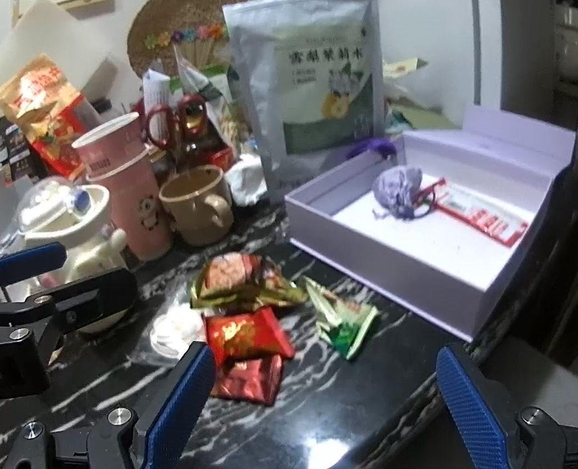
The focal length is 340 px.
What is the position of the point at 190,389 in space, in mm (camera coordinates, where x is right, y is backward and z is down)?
(-32, -95, 47)

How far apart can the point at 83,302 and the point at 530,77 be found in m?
0.832

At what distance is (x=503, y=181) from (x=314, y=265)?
254 mm

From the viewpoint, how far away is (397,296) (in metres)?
0.283

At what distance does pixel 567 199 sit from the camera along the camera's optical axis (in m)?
0.354

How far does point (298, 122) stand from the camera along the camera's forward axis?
401mm

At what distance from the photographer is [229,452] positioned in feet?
0.665

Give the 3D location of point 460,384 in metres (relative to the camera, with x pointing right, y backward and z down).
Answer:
(0.051, -0.087, 0.046)

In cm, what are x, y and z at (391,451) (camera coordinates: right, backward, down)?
(6.7, -19.0, 14.8)

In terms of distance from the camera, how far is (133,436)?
0.070 m

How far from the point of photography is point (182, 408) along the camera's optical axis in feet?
0.286

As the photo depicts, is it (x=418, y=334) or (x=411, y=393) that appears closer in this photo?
(x=411, y=393)

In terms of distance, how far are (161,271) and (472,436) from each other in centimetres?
38.3

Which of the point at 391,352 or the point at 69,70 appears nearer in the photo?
the point at 391,352

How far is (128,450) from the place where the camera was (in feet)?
0.212

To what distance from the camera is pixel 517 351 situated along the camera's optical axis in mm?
462

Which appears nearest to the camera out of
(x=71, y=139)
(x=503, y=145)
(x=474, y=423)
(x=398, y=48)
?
(x=474, y=423)

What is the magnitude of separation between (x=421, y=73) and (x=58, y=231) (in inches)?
26.52

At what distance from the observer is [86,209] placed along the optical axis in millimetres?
283

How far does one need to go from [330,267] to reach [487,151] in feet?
0.807

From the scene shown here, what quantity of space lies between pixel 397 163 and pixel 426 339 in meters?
0.280

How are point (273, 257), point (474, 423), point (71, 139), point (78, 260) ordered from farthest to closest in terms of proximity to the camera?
point (71, 139) > point (273, 257) > point (78, 260) > point (474, 423)

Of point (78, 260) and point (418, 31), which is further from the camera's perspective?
point (418, 31)
